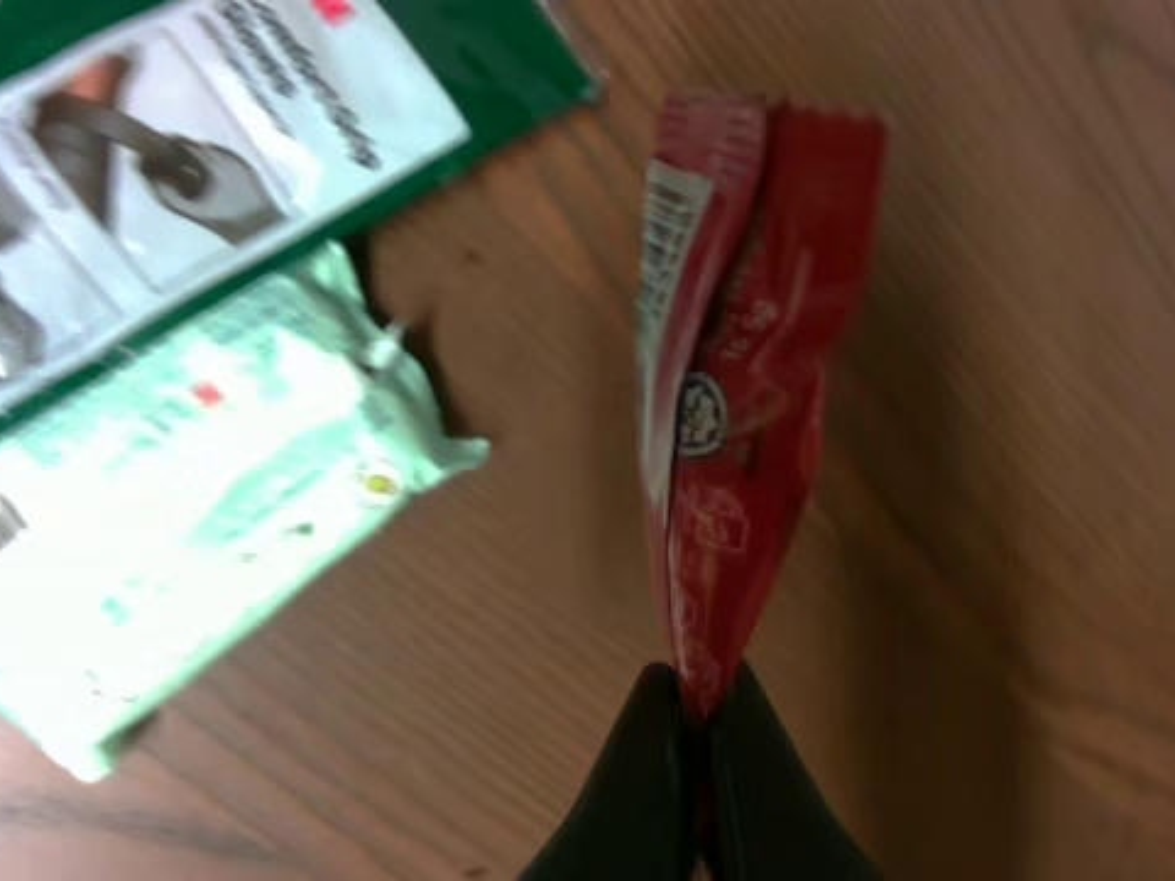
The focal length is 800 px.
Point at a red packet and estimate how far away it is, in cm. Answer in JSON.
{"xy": [767, 170], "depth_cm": 6.5}
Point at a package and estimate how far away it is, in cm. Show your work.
Location: (130, 527)
Opposite edges: (81, 392), (253, 627)
Size in pixels = √((253 - 81)² + (627 - 392)²) = 291 px
Physical size ≈ 6.7 cm
Depth = focal length × physical size / size in pixels = 800 × 6.7 / 291 = 18.4 cm
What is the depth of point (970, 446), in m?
0.312
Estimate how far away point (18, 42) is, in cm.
17.8
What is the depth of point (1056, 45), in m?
0.327
